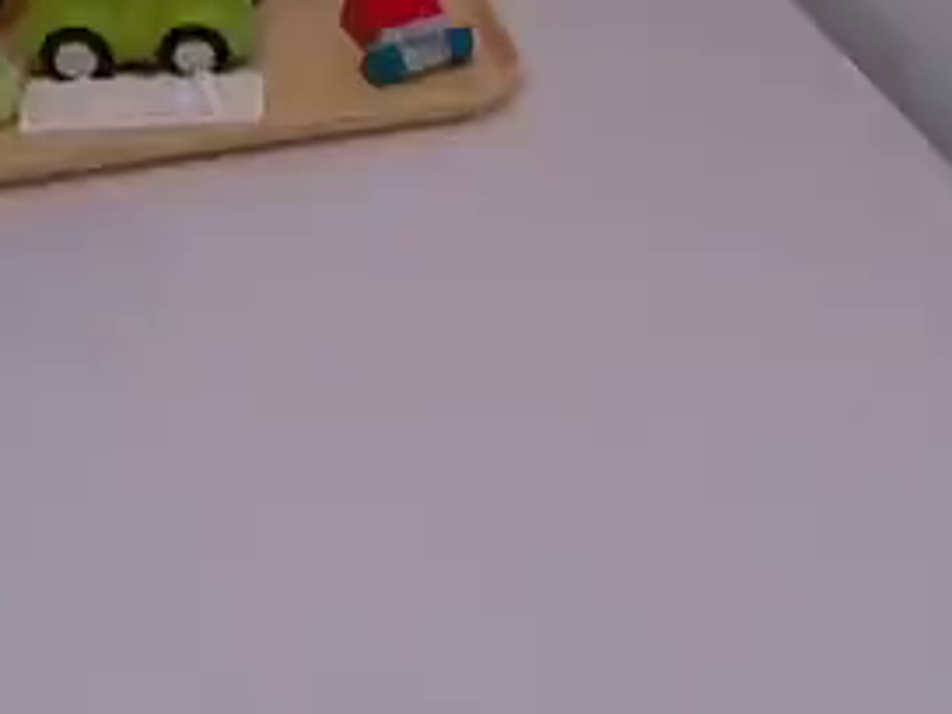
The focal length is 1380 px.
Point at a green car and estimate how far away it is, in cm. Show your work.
Position in the image: (162, 8)
Opposite edges: (17, 19), (255, 6)
Size in pixels = √((255 - 17)² + (19 - 6)²) = 238 px
True size ≈ 9.8 cm
Distance from the camera = focal length · true size / size in pixels = 1380 · 9.8 / 238 = 56.8 cm
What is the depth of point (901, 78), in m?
0.62
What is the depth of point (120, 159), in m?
0.53
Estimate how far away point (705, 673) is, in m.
0.38
